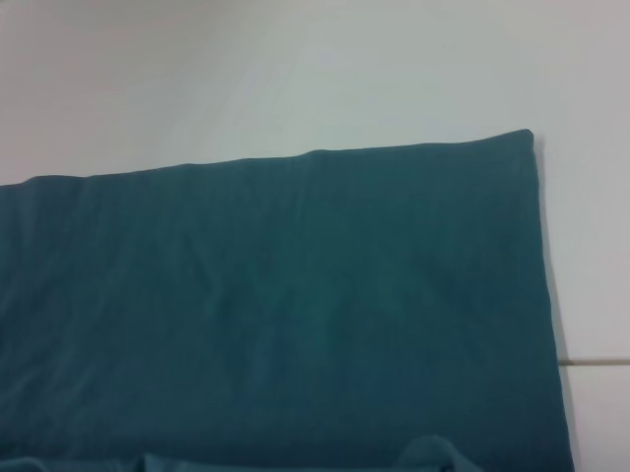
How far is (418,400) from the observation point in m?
0.31

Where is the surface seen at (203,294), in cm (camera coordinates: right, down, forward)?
(-7.8, 3.7, 39.6)

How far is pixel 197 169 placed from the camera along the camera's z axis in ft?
1.62

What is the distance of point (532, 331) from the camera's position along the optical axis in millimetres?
323

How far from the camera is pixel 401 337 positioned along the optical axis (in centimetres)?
33.9

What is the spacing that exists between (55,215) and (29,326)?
4.43 inches

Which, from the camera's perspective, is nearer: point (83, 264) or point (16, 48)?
point (83, 264)

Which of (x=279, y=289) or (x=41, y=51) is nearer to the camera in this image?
(x=279, y=289)

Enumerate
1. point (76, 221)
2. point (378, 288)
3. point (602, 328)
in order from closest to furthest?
1. point (602, 328)
2. point (378, 288)
3. point (76, 221)

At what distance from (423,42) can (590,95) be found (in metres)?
0.17

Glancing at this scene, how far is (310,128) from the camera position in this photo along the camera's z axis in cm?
50.5

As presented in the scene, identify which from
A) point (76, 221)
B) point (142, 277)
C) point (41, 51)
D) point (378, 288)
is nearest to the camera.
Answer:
point (378, 288)

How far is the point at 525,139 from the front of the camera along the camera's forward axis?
432mm

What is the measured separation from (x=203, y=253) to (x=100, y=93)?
301mm

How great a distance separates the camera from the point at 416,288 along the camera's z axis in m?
0.36

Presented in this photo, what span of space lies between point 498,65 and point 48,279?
0.40 m

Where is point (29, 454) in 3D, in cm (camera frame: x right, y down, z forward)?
(-16.5, 12.2, 33.9)

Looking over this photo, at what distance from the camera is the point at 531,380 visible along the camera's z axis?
0.30 metres

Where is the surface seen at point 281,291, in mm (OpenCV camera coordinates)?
(-26, 34, 383)

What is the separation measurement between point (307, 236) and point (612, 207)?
7.67 inches

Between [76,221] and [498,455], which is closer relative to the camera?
[498,455]

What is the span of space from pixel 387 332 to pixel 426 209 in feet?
0.33

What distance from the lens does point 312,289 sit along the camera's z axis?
37.8 centimetres
